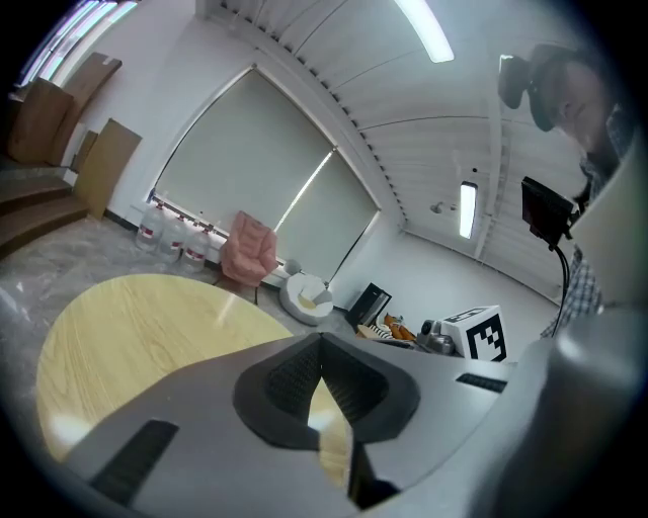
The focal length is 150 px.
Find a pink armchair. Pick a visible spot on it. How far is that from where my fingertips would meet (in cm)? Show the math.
Where the fingertips would meet: at (331, 329), depth ≈ 11.0 cm
Pink armchair: at (248, 254), depth ≈ 179.4 cm
Ahead = object depth - fingertip depth = 179.4 - 11.0 = 168.4 cm
Right of the fingertips ≈ -90.4 cm
Down from the fingertips ≈ -11.3 cm
Straight-line distance = √(ahead² + right² + down²) = √(168.4² + (-90.4)² + (-11.3)²) = 191.5 cm
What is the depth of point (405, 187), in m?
2.479
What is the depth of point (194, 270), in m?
1.443
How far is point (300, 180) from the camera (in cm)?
210.2
